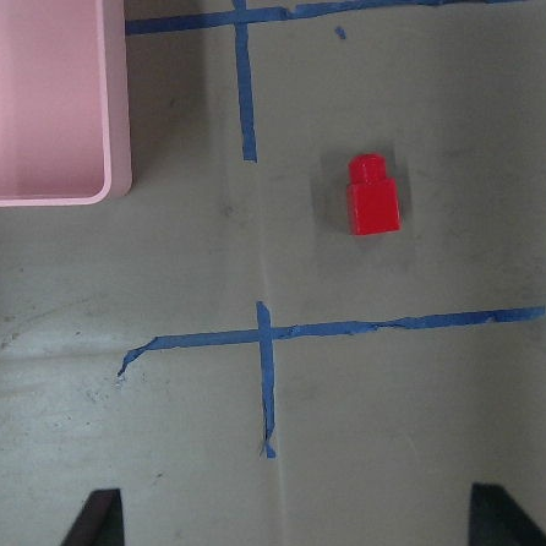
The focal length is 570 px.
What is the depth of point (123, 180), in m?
0.383
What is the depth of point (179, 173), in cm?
43.1
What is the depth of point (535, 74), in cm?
42.1
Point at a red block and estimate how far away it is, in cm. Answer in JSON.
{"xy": [375, 213], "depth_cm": 40.4}
